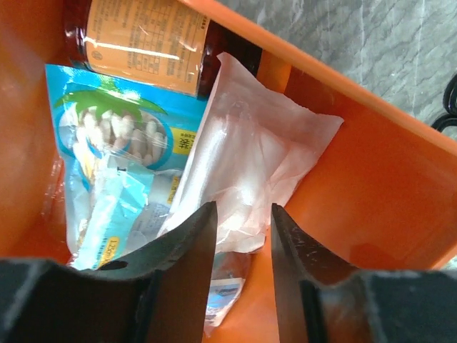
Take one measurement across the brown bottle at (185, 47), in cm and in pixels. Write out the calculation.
True size: about 8.6 cm
Endpoints: (63, 18), (258, 65)
Size in the image = sqrt((258 - 63)^2 + (65 - 18)^2) = 201 px
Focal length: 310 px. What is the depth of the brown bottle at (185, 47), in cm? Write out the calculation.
Depth = focal length * true size / size in the image = 310 * 8.6 / 201 = 13.3 cm
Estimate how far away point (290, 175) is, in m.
0.176
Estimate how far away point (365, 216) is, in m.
0.130
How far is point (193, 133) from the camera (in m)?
0.164
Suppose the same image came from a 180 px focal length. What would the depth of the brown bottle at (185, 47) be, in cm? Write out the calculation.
Depth = focal length * true size / size in the image = 180 * 8.6 / 201 = 7.7 cm
